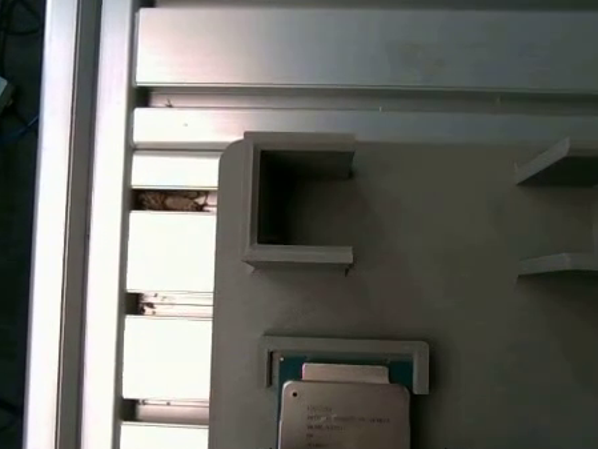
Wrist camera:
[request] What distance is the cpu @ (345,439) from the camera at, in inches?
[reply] The depth is 6.6 in.
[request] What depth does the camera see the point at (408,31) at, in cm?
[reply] The camera is 20.5 cm from the point at (408,31).
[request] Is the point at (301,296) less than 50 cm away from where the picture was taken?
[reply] yep
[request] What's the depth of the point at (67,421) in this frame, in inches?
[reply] Maybe 7.5 in.
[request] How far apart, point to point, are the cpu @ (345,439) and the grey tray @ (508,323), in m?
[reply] Around 0.070 m, point to point.
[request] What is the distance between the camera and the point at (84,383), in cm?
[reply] 19.4 cm.
